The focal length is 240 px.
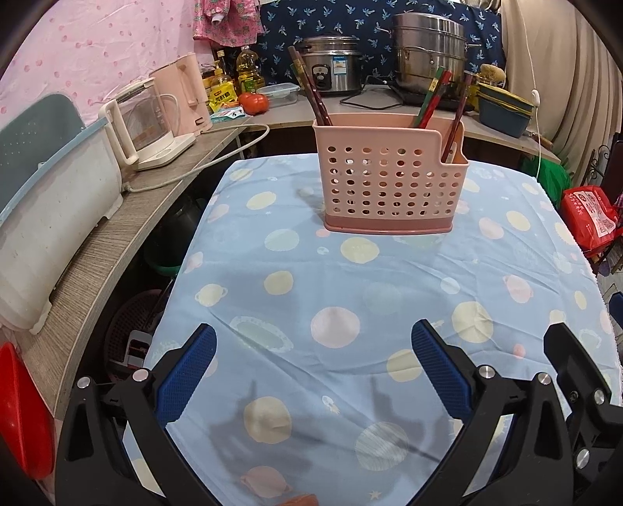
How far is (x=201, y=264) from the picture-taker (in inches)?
12.42

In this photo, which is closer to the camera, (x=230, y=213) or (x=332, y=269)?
(x=332, y=269)

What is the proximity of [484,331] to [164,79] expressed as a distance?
0.802 meters

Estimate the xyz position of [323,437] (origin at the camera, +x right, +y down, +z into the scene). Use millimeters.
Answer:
(10, 157, 160)

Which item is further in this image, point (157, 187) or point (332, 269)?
point (157, 187)

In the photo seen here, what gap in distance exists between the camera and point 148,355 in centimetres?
22.4

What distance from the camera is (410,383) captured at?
0.597ft

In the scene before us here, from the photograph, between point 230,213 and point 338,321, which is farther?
point 230,213

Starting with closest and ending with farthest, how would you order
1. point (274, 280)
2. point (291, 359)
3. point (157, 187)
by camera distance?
point (291, 359) → point (274, 280) → point (157, 187)

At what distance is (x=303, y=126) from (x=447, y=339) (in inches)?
25.51

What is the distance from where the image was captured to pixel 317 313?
245mm

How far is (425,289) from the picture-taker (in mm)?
246

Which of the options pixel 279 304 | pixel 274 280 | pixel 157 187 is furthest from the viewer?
pixel 157 187

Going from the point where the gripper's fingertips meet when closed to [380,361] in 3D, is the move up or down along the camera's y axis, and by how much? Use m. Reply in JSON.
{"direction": "down", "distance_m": 0.067}

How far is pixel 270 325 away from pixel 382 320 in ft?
0.383

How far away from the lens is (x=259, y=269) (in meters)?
0.296

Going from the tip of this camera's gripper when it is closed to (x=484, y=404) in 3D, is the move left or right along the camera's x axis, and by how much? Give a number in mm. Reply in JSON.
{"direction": "right", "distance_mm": 53}

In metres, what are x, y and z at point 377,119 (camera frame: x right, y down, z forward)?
(0.082, -0.166, 0.258)

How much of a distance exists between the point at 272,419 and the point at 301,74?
35.7 cm

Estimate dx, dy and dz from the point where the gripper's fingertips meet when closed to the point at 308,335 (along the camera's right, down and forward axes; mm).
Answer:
(-3, 48, 99)

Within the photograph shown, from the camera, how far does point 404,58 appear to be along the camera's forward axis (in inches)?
22.53

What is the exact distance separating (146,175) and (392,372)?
1.942 ft

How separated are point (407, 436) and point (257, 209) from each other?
0.368 metres

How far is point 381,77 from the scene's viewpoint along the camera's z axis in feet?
3.025

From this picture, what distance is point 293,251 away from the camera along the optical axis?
1.013ft

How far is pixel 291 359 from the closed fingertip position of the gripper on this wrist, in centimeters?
11.0

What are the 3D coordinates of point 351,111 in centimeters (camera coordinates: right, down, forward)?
(12.1, -42.6, 62.6)
